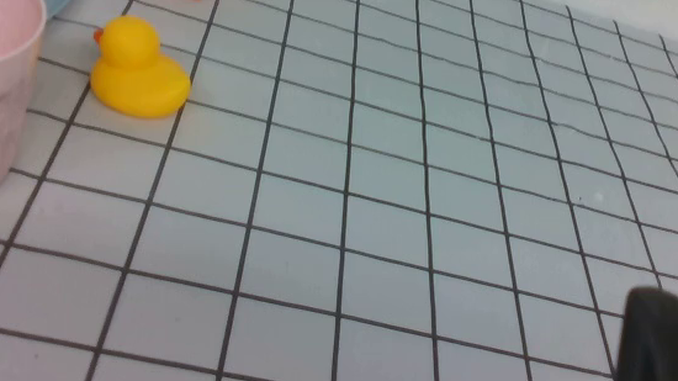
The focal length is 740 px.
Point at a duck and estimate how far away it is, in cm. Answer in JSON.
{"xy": [137, 70], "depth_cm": 37.6}
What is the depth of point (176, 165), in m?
0.370
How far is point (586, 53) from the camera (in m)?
0.619
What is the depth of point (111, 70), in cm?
37.4
